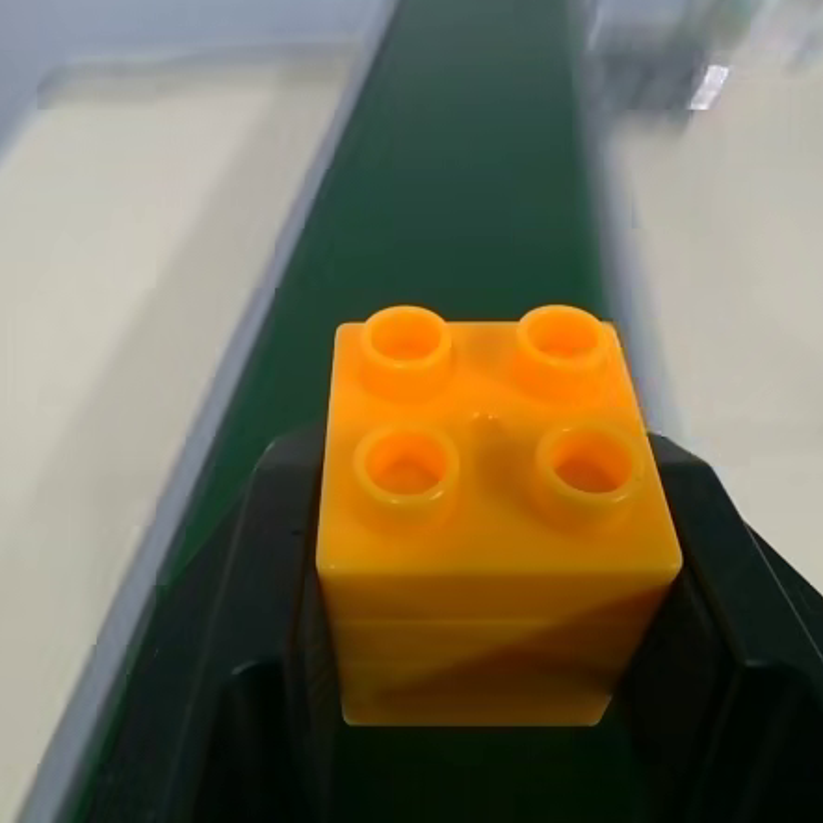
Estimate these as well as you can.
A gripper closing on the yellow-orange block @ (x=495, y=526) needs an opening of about 3.1 cm.
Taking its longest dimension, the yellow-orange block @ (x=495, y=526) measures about 4.4 cm.
